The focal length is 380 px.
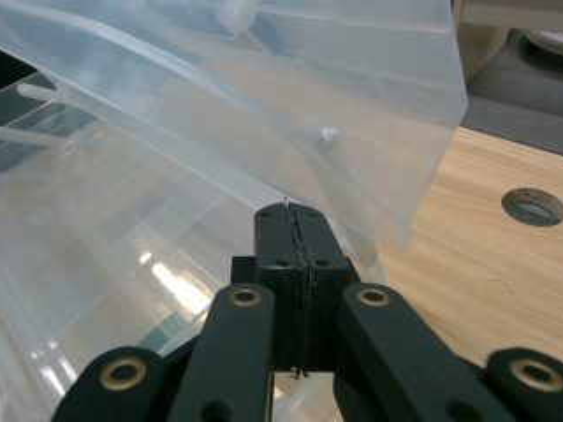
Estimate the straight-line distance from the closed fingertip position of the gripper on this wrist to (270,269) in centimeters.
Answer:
3.5

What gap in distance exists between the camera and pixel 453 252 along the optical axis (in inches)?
13.22

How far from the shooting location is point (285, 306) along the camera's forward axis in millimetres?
80

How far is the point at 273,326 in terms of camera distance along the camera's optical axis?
0.06m

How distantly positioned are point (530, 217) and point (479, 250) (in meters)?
0.07

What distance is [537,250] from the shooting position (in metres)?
0.33

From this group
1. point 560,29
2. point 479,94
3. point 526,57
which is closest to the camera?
point 560,29

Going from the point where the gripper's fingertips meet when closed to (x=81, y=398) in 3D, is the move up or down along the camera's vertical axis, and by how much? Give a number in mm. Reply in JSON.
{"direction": "down", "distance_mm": 19}

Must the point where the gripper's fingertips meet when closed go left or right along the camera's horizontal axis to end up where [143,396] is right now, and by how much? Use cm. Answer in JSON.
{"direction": "left", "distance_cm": 1.9}

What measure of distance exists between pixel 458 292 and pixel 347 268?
0.870 ft

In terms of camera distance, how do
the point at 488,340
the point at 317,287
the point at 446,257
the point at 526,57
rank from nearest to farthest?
the point at 317,287, the point at 488,340, the point at 446,257, the point at 526,57

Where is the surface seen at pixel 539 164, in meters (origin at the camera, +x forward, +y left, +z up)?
(0.397, -0.255, 0.046)

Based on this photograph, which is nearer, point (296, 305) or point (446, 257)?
point (296, 305)

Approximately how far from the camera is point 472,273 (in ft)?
1.05

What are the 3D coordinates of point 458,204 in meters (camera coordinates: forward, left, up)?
(0.373, -0.166, 0.006)

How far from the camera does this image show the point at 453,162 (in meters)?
0.41

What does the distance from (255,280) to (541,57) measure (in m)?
2.04

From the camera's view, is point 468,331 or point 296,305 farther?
point 468,331

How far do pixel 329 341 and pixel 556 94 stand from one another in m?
1.78

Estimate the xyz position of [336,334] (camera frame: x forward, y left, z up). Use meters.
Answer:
(0.080, -0.011, -0.026)

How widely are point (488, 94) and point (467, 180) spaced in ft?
4.49

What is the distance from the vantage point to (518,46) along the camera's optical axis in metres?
1.76

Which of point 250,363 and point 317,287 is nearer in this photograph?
point 250,363

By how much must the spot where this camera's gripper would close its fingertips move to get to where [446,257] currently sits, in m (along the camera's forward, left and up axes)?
(0.220, -0.137, -0.033)

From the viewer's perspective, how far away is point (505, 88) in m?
1.55

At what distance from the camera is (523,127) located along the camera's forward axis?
1.37 m

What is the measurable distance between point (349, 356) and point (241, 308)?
2.3 cm
